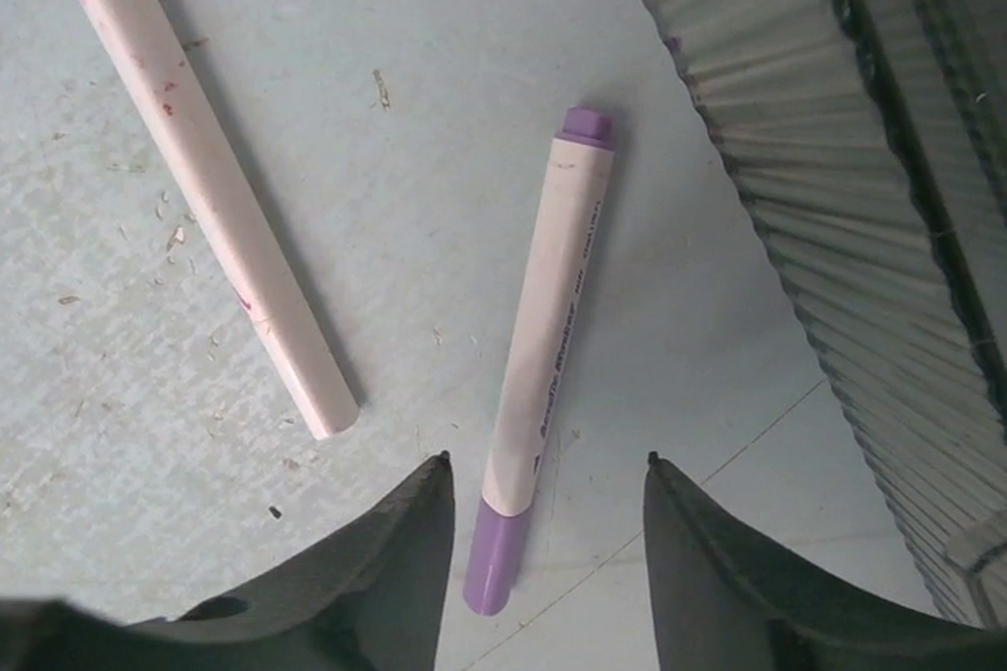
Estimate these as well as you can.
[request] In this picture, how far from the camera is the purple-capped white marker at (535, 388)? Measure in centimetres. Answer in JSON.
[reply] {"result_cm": 16.7}
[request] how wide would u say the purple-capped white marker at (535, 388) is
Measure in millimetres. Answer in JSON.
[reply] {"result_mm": 13}
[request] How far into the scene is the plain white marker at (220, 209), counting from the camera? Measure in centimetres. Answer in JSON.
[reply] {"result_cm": 14.5}
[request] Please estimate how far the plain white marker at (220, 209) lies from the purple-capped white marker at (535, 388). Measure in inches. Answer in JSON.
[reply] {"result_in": 3.1}
